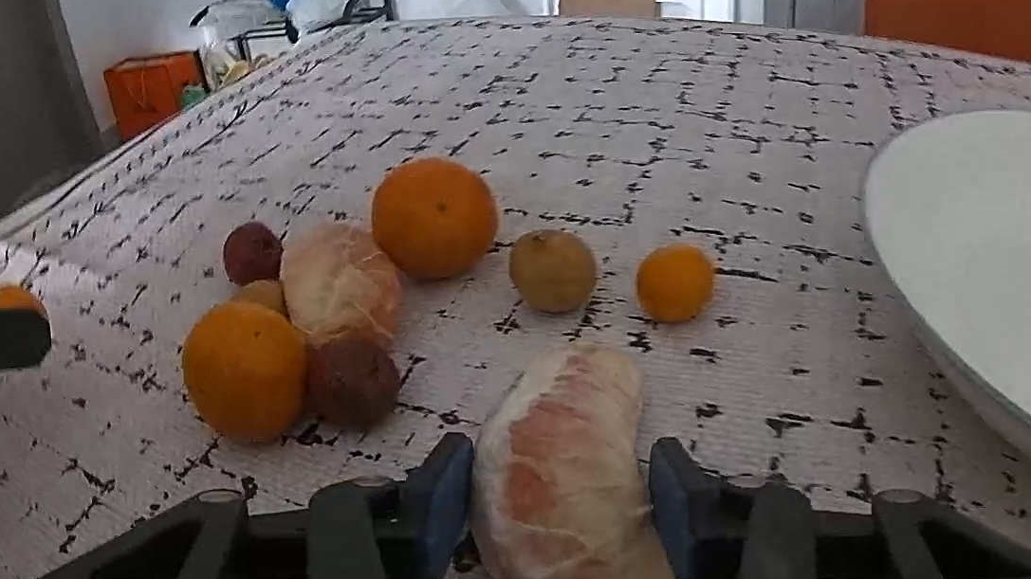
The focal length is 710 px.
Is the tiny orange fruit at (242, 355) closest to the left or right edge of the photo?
left

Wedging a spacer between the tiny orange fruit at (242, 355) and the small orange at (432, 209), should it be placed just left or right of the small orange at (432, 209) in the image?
left

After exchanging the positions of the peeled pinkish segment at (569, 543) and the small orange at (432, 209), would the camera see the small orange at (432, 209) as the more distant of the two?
no

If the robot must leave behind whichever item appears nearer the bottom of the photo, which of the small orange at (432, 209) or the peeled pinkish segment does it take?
the small orange

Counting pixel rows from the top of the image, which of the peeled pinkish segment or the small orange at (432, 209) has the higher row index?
the peeled pinkish segment

